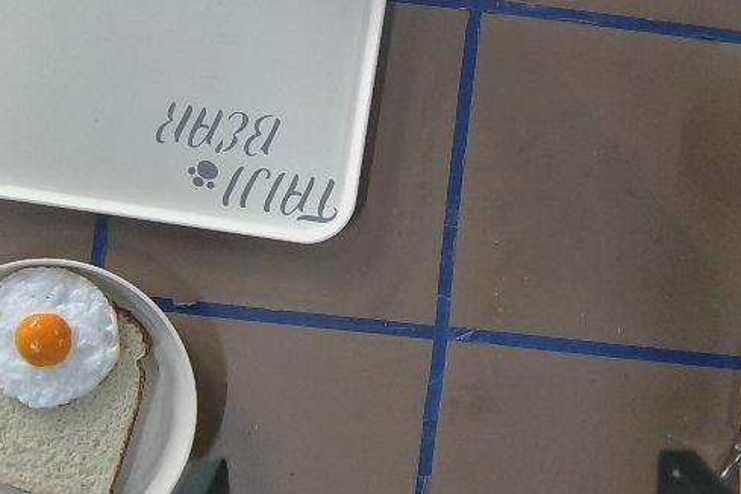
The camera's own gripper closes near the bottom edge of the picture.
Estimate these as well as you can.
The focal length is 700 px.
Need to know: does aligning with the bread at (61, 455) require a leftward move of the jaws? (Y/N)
Y
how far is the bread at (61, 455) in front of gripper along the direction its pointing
29.7 centimetres
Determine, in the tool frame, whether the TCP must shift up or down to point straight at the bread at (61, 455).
down
